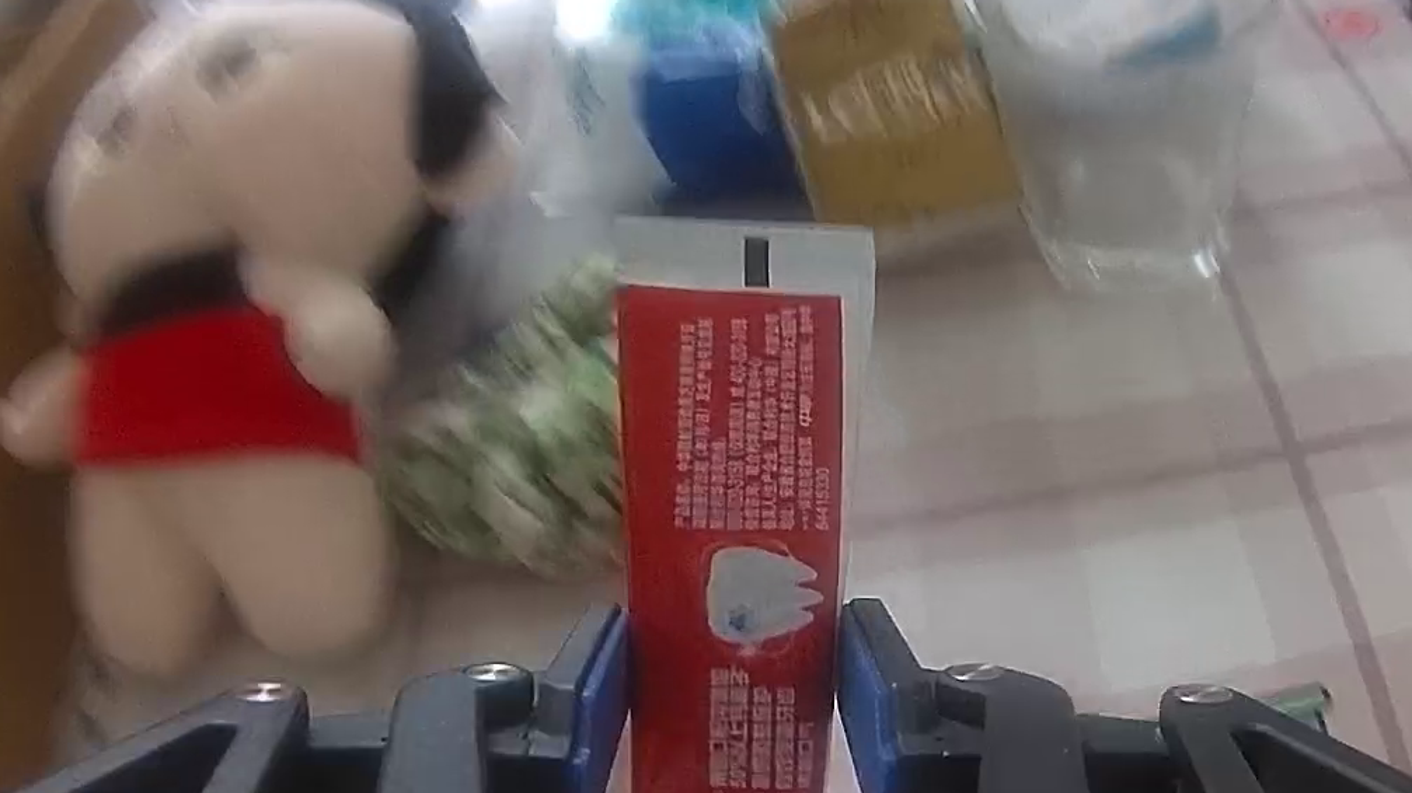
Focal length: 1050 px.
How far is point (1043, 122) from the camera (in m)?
0.22
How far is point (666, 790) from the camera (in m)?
0.13
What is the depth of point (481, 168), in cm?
28.0
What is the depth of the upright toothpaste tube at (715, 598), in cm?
12.8
